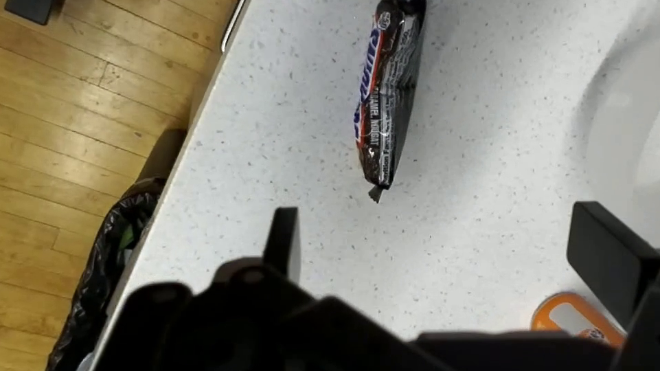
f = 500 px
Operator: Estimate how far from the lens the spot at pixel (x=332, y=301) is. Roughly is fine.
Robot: 10 centimeters
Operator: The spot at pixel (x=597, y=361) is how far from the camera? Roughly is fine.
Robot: 9 centimeters
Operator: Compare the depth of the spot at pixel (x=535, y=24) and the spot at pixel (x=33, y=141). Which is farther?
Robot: the spot at pixel (x=33, y=141)
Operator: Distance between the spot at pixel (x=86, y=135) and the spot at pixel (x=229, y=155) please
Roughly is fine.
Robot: 96 centimeters
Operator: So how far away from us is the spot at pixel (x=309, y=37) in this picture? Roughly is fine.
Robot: 31 centimeters
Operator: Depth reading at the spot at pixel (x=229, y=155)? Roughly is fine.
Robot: 32 centimeters
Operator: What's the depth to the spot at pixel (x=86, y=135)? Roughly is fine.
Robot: 114 centimeters
